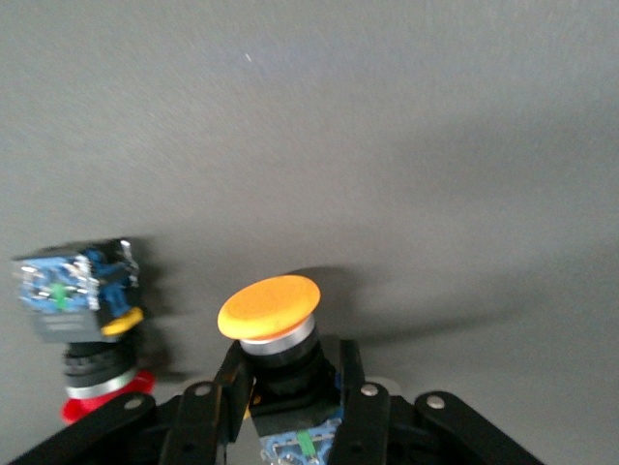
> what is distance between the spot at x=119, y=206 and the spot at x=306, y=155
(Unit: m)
0.089
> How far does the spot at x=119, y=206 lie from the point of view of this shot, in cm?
17.0
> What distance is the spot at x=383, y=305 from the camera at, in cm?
16.5
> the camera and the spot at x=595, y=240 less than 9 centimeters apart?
Nope.
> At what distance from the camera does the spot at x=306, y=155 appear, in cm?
15.2
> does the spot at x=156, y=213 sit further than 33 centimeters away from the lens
Nope.
